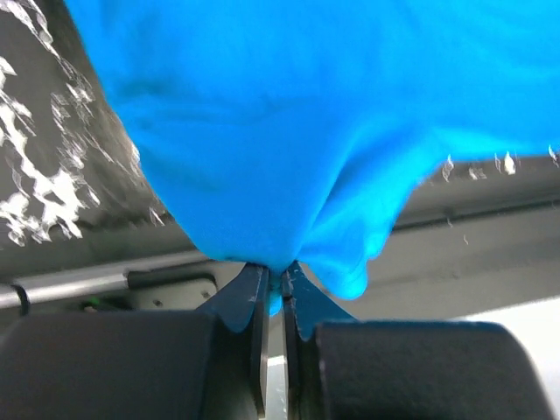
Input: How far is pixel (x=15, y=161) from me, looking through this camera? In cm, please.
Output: 23.0 cm.
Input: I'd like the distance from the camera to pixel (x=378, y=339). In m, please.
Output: 0.038 m.
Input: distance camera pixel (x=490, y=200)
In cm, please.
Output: 31.1 cm.
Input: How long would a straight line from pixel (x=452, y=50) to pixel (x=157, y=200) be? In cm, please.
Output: 23.0 cm.
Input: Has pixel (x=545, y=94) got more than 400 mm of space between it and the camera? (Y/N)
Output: N.
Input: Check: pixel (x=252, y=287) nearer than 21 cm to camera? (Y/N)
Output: Y.
